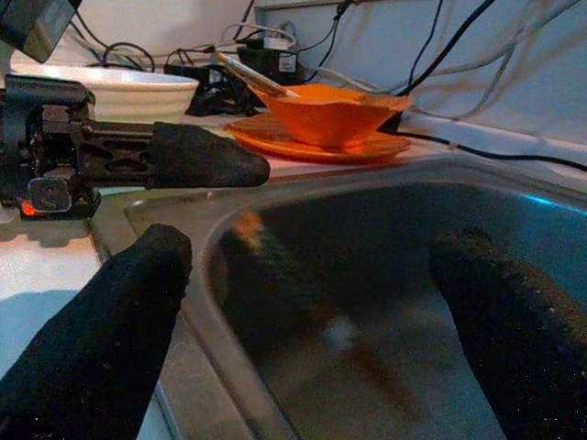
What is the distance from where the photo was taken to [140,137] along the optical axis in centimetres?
15.2

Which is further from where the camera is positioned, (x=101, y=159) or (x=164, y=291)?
(x=101, y=159)

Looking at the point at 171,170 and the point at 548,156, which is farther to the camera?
the point at 548,156

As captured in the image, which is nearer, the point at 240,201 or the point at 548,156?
the point at 240,201

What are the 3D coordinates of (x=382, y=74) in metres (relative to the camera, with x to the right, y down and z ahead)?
(0.141, -0.225, 0.597)

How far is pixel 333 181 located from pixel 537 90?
288 mm

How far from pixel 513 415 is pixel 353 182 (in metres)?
0.280

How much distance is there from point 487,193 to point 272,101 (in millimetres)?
243

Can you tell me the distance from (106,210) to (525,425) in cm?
22.7

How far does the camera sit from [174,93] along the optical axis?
0.289m

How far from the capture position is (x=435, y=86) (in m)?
0.535

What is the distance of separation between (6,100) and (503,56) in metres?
0.498

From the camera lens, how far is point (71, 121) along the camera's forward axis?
143 millimetres

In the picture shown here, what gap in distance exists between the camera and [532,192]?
1.180ft

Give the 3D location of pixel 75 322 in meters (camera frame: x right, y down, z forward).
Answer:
(-0.037, 0.018, 0.062)

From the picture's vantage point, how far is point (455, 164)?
42.2 cm

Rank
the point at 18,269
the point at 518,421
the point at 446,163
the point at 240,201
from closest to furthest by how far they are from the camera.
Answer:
the point at 518,421
the point at 18,269
the point at 240,201
the point at 446,163

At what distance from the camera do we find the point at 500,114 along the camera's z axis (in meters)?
0.469

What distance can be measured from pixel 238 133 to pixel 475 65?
0.314 meters

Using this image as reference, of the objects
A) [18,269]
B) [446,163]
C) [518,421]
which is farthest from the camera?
[446,163]

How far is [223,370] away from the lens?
0.125 m

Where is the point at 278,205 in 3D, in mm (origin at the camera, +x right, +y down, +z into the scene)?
(-12, -6, 280)
